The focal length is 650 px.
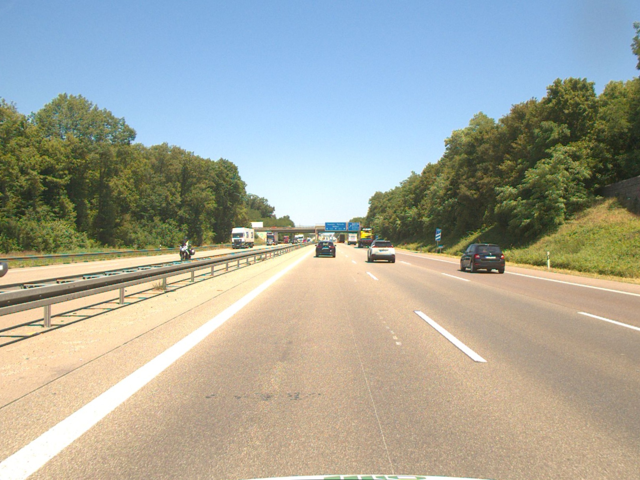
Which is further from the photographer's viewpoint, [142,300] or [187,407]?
[142,300]

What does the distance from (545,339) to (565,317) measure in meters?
3.47

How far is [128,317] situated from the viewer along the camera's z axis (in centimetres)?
1275

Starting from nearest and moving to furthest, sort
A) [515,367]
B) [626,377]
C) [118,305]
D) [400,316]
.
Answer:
1. [626,377]
2. [515,367]
3. [400,316]
4. [118,305]

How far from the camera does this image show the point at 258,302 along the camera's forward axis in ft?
51.8

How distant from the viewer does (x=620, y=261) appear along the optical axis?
32779mm

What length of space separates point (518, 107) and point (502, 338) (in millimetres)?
63141

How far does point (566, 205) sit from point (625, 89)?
17.6 m

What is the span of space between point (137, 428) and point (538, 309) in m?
11.5

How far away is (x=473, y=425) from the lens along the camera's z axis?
5367mm

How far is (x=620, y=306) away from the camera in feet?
51.2

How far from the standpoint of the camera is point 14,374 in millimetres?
7375

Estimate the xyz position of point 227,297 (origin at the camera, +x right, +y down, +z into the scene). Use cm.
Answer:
(-241, 143, 1693)

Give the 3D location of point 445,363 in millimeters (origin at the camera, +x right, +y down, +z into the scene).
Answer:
(1573, 1482, 8097)

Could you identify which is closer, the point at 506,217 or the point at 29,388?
the point at 29,388

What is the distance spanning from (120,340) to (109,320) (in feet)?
8.13

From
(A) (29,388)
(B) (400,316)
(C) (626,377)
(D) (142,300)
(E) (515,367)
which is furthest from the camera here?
(D) (142,300)

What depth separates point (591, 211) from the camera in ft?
162

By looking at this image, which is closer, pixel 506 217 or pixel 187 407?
pixel 187 407

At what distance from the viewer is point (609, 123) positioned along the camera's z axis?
53.5m

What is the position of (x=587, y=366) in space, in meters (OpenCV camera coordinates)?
(3.36, 1.51, 8.01)

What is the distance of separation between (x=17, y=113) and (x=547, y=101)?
61.8 m

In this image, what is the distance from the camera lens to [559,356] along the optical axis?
884 cm
